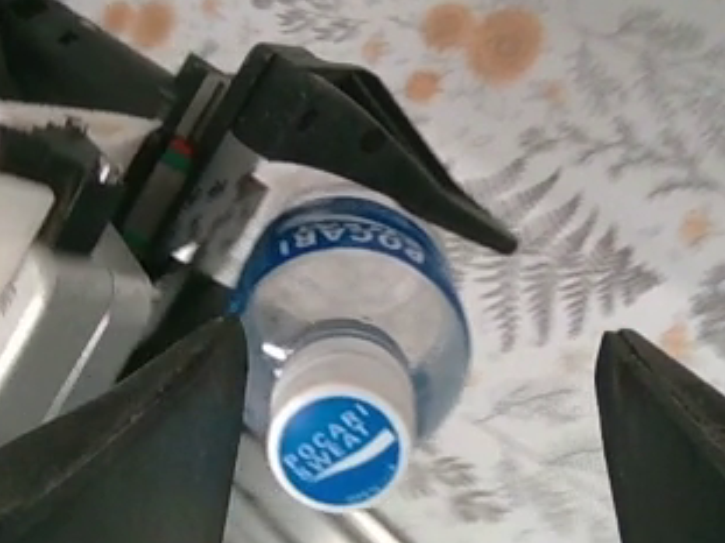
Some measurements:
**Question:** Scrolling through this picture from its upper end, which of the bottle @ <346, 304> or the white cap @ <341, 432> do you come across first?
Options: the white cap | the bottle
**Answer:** the bottle

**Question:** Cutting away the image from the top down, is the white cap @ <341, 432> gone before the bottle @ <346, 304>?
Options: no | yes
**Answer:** no

